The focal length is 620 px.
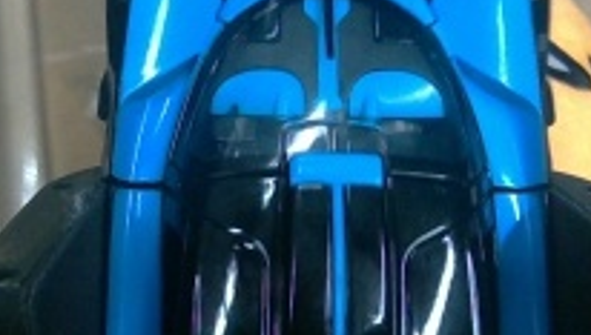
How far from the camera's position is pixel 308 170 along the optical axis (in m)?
0.085

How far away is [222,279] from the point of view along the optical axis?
0.083m

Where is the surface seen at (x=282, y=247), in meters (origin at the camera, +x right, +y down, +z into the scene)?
(-0.002, 0.011, 0.083)

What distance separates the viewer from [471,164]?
0.089m

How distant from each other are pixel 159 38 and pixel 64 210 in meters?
0.029

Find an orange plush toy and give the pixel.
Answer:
(589, 87)

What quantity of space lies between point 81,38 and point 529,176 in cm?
20.2

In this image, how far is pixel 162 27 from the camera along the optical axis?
9.1cm

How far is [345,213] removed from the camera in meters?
0.083

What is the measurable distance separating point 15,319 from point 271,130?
1.63 inches

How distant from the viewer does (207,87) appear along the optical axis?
0.090m

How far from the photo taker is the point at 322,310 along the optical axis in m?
0.080

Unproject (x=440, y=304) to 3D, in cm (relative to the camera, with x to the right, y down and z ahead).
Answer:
(1.9, 1.8, 8.4)

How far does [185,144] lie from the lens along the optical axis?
3.48 inches

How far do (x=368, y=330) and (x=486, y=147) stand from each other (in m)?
0.031
